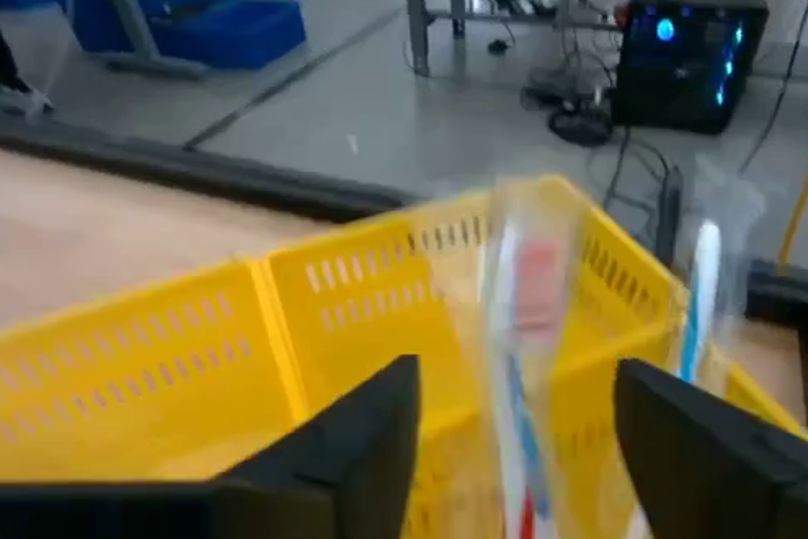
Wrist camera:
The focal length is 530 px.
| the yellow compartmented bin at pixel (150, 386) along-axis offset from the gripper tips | 112 millimetres |
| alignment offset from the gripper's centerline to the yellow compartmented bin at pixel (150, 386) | 154 millimetres left, 72 millimetres down |
